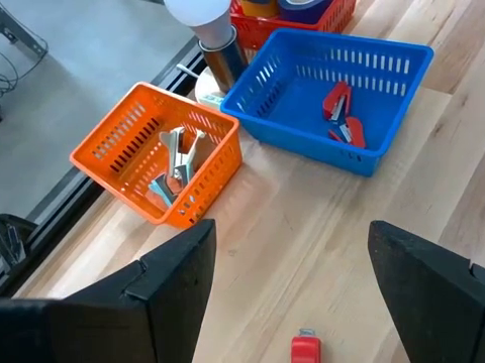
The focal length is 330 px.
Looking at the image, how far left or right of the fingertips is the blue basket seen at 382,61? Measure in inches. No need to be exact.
4 in to the right
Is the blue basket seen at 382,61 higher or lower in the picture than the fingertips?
higher
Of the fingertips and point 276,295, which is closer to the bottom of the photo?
point 276,295
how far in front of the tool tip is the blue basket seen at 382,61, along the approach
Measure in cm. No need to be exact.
approximately 21 cm
